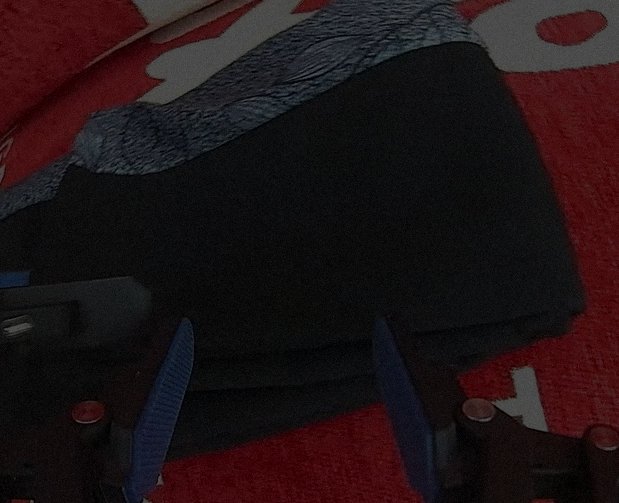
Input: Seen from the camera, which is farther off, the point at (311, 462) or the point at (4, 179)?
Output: The point at (4, 179).
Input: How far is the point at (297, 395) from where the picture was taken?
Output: 0.175 metres.
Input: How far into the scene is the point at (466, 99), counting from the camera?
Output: 0.173 metres.
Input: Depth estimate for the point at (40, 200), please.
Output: 0.262 metres.
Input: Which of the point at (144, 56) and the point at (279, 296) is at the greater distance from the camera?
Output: The point at (144, 56).
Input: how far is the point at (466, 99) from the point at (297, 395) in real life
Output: 0.139 metres.
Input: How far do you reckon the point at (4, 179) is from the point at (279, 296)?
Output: 0.320 metres.
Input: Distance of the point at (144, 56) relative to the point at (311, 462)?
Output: 0.295 metres.
